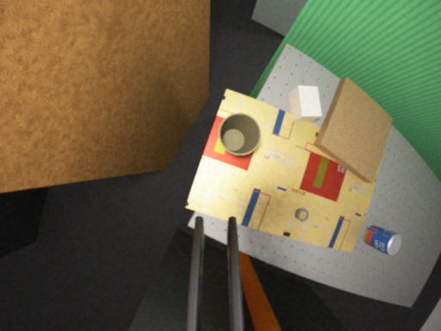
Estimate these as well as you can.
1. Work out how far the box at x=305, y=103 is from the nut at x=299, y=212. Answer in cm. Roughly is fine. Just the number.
27
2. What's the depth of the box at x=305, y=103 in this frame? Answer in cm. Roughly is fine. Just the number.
45
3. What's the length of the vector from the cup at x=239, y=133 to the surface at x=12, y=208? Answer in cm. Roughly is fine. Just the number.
167
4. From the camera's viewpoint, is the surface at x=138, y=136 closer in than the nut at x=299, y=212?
no
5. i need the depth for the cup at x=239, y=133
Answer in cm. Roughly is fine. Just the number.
51
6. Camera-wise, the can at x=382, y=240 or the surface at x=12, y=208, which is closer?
can at x=382, y=240
